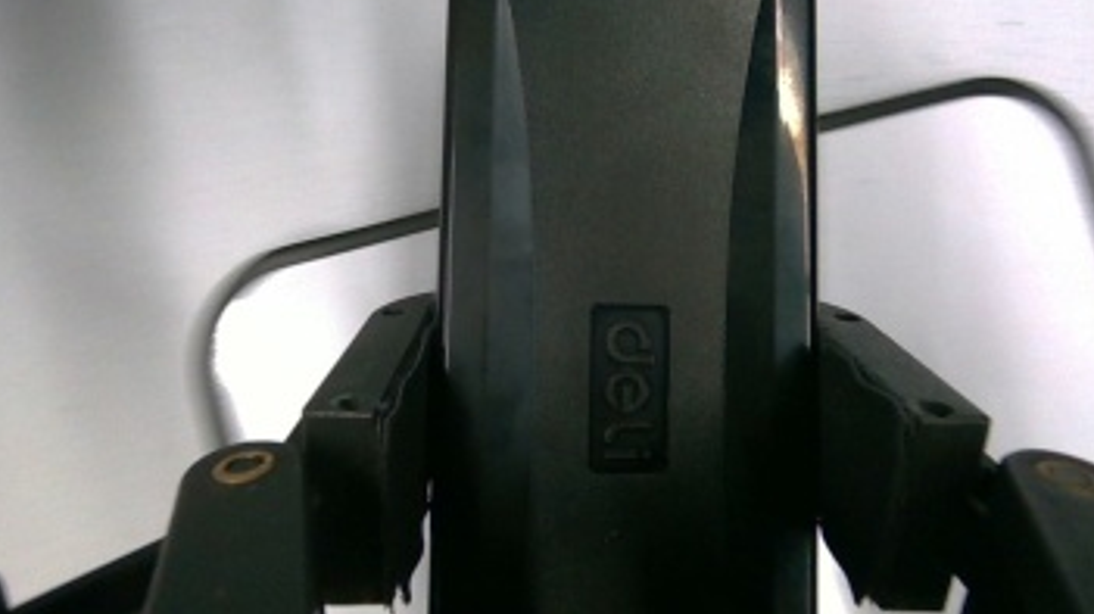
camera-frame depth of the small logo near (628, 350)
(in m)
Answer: 0.076 m, roughly.
